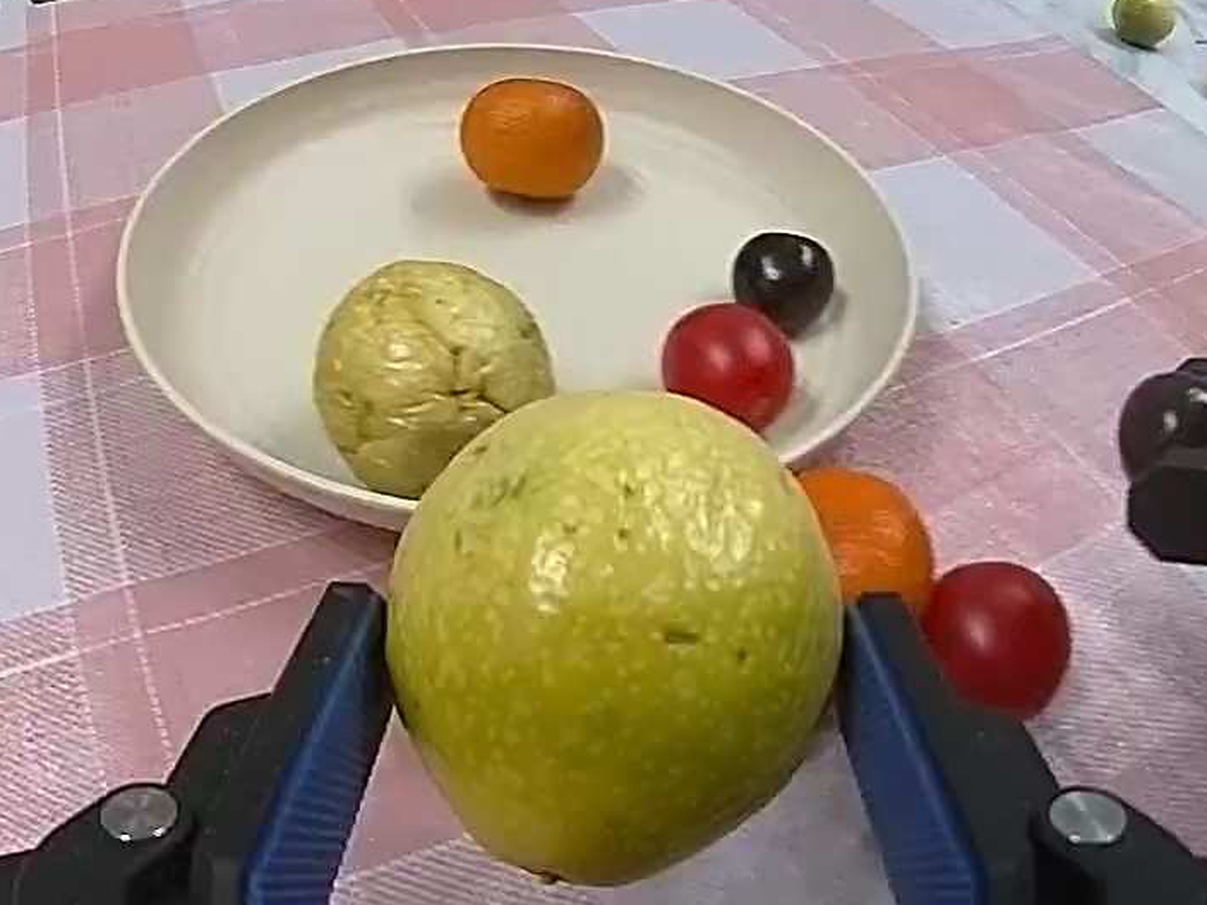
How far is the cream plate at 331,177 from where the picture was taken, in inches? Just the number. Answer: 11.7
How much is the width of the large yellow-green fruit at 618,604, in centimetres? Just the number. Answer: 4.8
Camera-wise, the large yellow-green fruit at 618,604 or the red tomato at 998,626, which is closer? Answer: large yellow-green fruit
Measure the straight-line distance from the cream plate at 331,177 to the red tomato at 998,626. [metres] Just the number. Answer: 0.218
